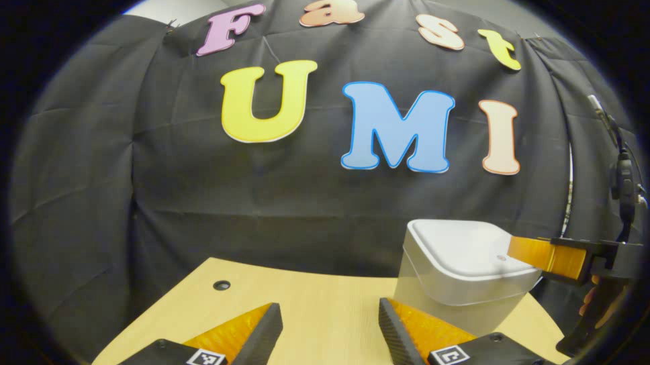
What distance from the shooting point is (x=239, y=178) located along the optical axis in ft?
3.23

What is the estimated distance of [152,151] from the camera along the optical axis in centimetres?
94.8

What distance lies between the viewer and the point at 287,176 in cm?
97.5

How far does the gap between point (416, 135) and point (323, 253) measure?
0.78 meters

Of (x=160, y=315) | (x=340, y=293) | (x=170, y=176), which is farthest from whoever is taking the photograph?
(x=170, y=176)

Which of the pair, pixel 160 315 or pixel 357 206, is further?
pixel 357 206

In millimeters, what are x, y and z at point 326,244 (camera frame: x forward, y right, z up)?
(1000, 5, -340)

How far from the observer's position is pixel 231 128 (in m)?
0.94

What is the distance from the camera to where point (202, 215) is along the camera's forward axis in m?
1.02

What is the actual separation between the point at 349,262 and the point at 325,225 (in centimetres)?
25.5

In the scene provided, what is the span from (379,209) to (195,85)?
4.011 feet

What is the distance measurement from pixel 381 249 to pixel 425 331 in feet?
3.15

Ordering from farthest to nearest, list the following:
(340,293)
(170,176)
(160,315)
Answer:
(170,176)
(340,293)
(160,315)

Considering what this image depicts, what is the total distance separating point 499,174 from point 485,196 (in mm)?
165

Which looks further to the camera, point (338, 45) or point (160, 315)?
point (338, 45)

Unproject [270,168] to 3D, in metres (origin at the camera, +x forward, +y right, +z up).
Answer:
(0.974, -0.249, 0.079)

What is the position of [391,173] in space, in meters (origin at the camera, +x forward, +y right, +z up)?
(0.935, 0.295, 0.051)

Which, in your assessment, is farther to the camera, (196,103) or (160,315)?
(196,103)

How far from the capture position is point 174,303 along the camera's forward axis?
23.28 inches

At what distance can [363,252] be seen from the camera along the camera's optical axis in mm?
990

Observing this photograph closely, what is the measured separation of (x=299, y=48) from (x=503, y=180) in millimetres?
1300

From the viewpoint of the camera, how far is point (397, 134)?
907 mm

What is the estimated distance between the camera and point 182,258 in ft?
3.45
